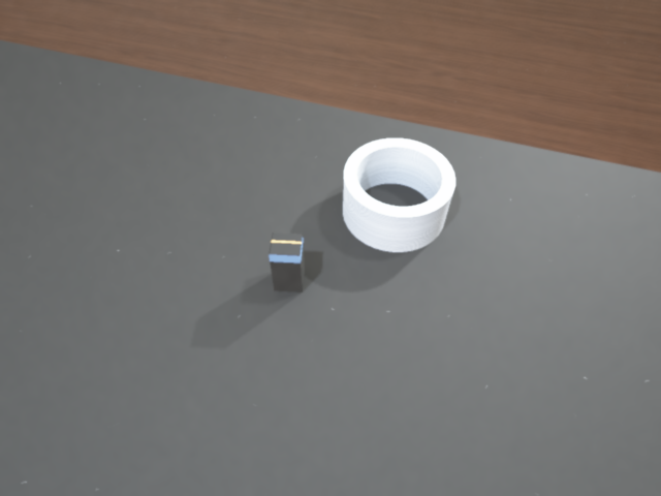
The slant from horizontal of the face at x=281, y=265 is 90°.
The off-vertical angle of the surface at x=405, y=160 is 0°.
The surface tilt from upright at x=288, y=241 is 90°.
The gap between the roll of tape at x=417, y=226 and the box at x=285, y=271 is 6 cm.
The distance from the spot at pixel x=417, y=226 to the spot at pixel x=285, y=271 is 12 cm.
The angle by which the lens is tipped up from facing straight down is 38°.
